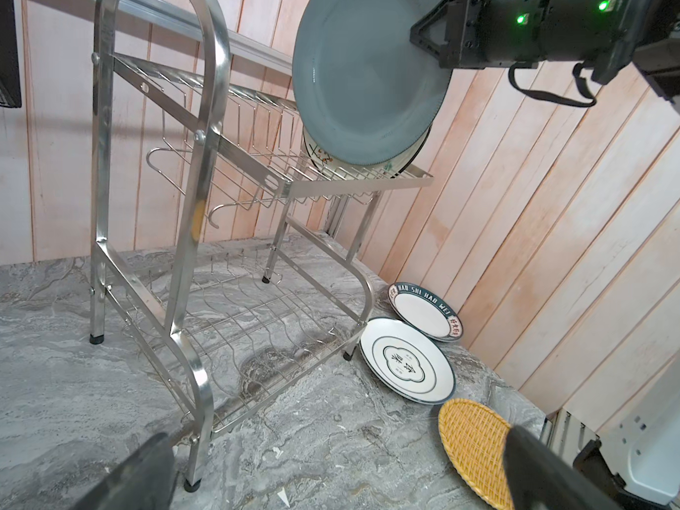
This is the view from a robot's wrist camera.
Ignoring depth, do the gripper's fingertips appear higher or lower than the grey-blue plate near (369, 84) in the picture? lower
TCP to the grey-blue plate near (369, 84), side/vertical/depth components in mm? 45 millimetres to the right, 82 millimetres up, 405 millimetres forward
